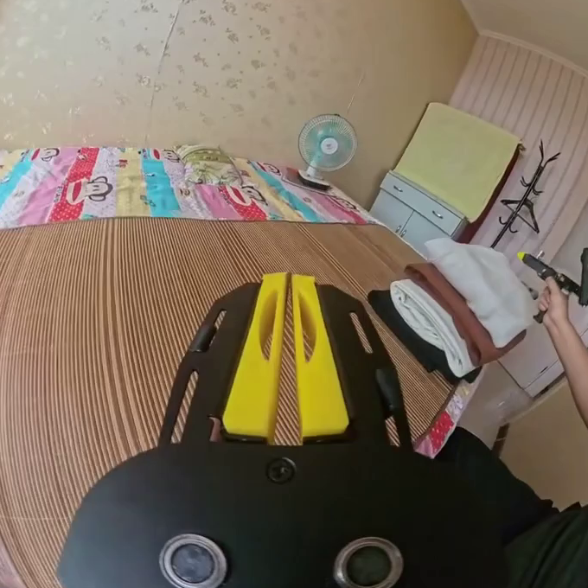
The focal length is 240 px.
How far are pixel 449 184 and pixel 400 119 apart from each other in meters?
0.768

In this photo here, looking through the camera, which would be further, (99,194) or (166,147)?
(166,147)

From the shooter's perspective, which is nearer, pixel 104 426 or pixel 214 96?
pixel 104 426

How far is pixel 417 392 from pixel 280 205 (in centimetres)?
91.3

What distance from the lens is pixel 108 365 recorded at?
0.305 meters

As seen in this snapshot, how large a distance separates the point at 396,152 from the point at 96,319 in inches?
105.98

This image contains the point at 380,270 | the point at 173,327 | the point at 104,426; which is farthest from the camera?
the point at 380,270

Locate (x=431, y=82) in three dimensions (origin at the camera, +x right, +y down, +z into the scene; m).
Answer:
(1.359, -2.050, 1.583)

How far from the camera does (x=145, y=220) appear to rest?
611mm

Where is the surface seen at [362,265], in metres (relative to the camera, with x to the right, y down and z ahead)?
(0.257, -0.104, 0.884)

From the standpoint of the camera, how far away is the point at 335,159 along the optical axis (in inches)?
54.81

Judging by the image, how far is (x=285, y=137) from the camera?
145.7cm

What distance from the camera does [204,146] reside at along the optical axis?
1.115 m

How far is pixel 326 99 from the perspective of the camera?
135.9cm

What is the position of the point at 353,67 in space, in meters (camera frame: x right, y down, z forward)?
(0.428, -1.603, 1.238)

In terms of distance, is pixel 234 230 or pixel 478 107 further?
pixel 478 107

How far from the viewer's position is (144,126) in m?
0.957

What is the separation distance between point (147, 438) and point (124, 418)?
0.044 meters

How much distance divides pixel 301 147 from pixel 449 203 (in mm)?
1506

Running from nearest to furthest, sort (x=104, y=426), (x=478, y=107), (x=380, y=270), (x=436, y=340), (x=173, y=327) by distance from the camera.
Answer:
(x=104, y=426) < (x=173, y=327) < (x=436, y=340) < (x=380, y=270) < (x=478, y=107)

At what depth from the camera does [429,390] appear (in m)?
0.535

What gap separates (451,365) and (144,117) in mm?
1675

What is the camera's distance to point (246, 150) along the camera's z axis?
1.395m
